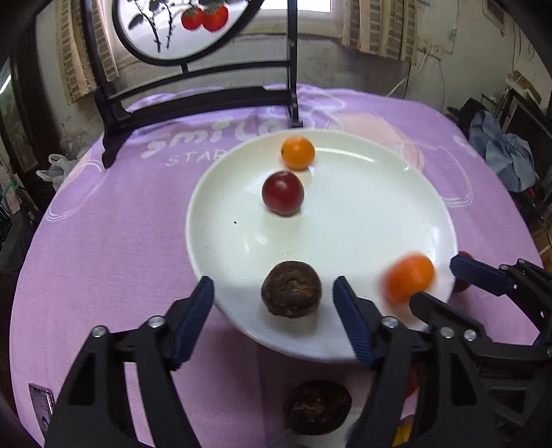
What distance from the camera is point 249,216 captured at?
20.3 cm

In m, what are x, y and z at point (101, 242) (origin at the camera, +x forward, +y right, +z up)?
(0.190, -0.202, -0.018)

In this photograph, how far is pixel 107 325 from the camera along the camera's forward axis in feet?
0.454

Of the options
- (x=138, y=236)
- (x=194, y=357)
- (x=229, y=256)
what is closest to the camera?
(x=194, y=357)

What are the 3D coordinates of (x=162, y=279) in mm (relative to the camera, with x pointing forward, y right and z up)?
(169, -100, -48)

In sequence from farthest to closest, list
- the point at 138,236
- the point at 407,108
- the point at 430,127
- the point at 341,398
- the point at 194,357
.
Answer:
the point at 407,108
the point at 430,127
the point at 138,236
the point at 194,357
the point at 341,398

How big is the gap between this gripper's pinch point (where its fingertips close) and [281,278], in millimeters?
11

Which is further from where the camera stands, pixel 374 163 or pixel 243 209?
pixel 374 163

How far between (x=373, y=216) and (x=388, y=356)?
0.552ft

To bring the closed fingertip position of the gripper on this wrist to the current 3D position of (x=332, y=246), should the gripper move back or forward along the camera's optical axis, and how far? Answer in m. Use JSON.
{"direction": "forward", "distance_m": 0.052}

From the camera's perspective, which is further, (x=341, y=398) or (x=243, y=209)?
(x=243, y=209)

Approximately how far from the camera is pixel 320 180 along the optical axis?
229 mm

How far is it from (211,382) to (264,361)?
4.4cm

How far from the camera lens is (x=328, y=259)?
175 millimetres

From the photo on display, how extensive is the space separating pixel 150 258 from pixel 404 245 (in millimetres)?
248

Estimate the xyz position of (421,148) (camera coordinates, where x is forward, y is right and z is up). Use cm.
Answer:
(26.9, 24.4, 12.9)

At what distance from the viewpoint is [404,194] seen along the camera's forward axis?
0.692 ft

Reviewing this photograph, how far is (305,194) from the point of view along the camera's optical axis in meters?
0.218

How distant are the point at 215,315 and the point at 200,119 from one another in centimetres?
33.4

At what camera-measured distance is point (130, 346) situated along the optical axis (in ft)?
0.200

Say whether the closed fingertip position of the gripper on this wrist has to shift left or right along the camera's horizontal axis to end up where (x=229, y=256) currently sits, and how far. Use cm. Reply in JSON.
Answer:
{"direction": "left", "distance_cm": 3.6}

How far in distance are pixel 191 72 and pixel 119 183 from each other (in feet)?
0.671

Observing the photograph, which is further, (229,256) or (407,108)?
(407,108)

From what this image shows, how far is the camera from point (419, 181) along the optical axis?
0.656ft

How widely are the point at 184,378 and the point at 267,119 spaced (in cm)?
36.0

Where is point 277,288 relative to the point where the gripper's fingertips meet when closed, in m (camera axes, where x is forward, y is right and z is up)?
(0.007, 0.003, -0.007)

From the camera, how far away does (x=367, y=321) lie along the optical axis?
7.5 cm
